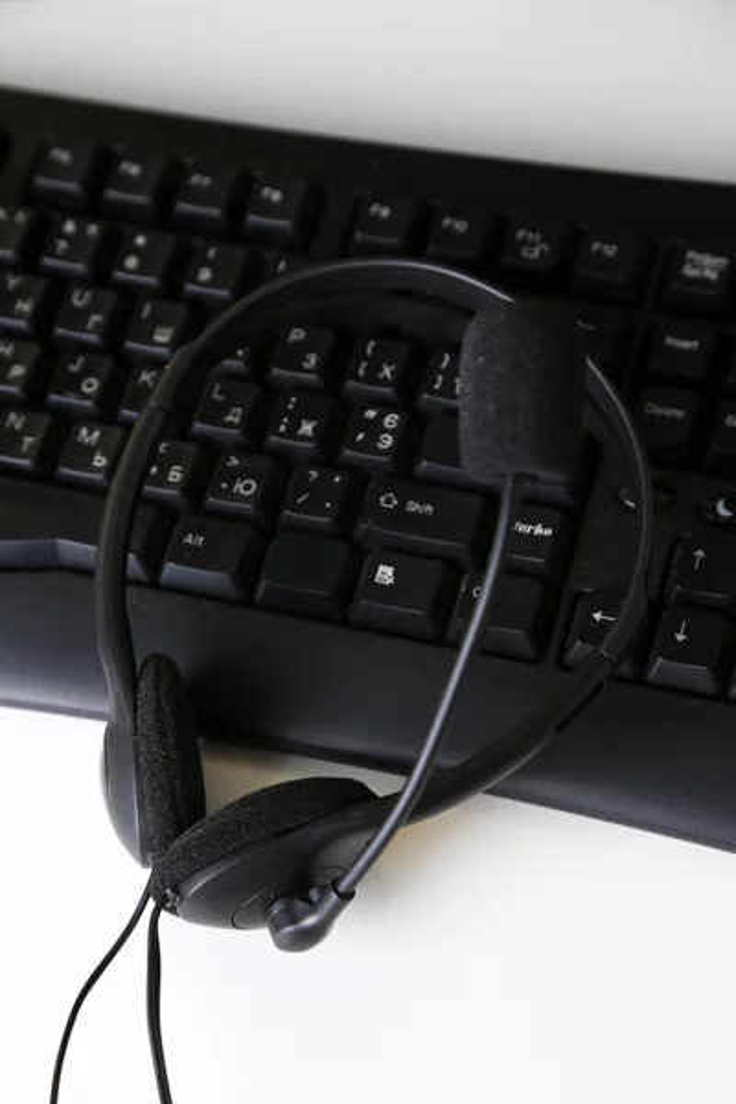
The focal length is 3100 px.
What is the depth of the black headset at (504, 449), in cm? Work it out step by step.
Endpoints: (305, 269), (305, 950)
Real size ≈ 14.8 cm
Size in the image = 950 - 269 = 681 px
Depth = focal length × real size / size in the image = 3100 × 14.8 / 681 = 67.4 cm
